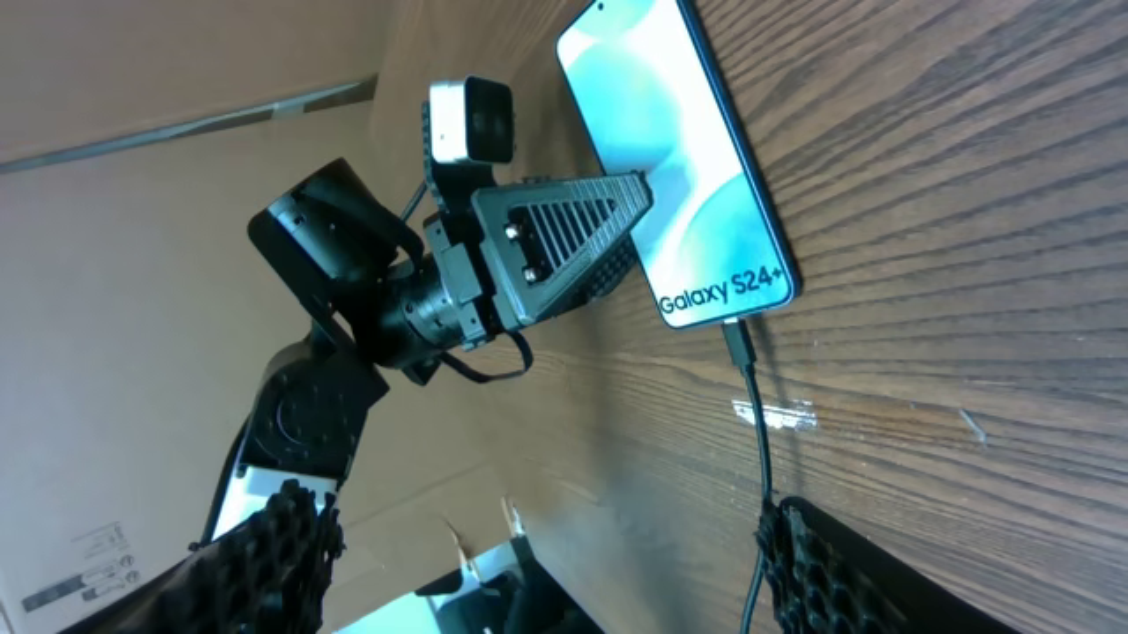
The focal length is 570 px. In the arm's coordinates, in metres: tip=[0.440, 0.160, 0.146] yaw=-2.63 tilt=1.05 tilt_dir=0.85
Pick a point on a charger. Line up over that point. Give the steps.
Charger: at (741, 346)
Spot straight below the gripper: (1044, 250)
Error right in the image ≈ -0.080 m
Error up in the image ≈ -0.102 m
Image right, in the arm's axes = (cos(yaw), sin(yaw)) = (cos(-2.63), sin(-2.63)) = (-0.872, -0.490)
Image up, in the arm's axes = (-sin(yaw), cos(yaw)) = (0.490, -0.872)
Move = error right · image right + error up · image up = -0.080 · (-0.872, -0.490) + (-0.102) · (0.490, -0.872) = (0.020, 0.128) m
Target = tip + move = (0.440, 0.160) + (0.020, 0.128) = (0.460, 0.288) m
Length of the move = √(0.020² + 0.128²) = 0.130 m
Lined up before moving (within 0.02 m)? 0.130 ≥ 0.02, so no
